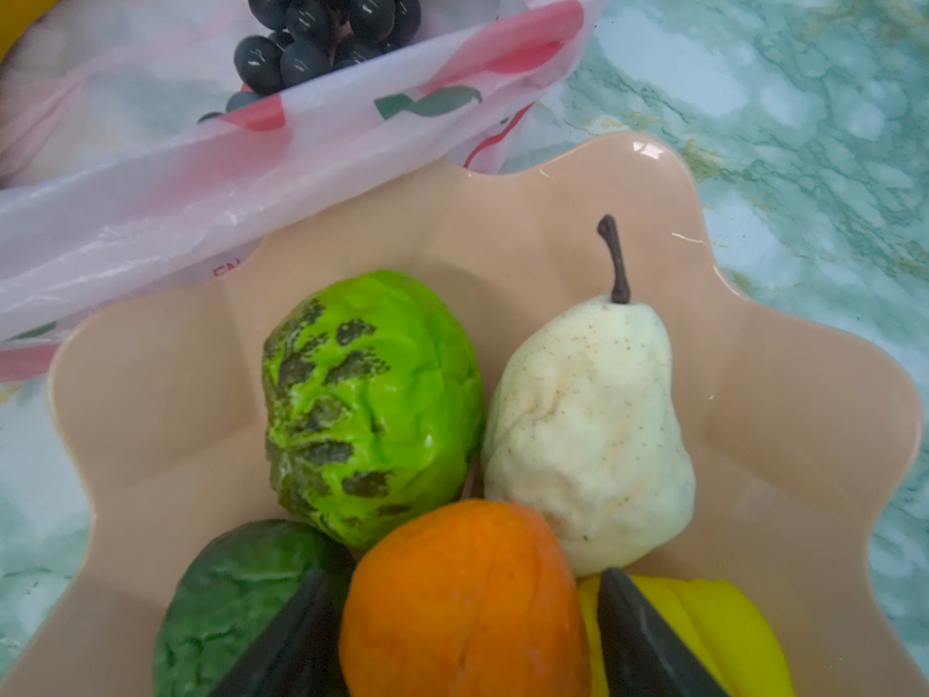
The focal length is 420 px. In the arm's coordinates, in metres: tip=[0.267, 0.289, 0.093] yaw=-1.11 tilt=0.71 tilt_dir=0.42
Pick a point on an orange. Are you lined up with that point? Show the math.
Orange: pixel (463, 638)
Going straight down, the gripper lands at: (456, 594)
Gap right in the picture ≈ 0.000 m
Gap up in the picture ≈ -0.001 m
Picture right, in the arm's axes = (cos(yaw), sin(yaw)) = (cos(-1.11), sin(-1.11)) = (0.445, -0.896)
Picture up, in the arm's axes = (-sin(yaw), cos(yaw)) = (0.896, 0.445)
Move = gap right × picture right + gap up × picture up = 0.000 × (0.445, -0.896) + (-0.001) × (0.896, 0.445) = (-0.001, 0.000) m
New position = tip + move = (0.267, 0.289) + (-0.001, 0.000) = (0.266, 0.289) m
Length of the move = √((-0.001)² + 0.000²) = 0.001 m
Lined up (within 0.02 m)? 0.001 < 0.02, so yes
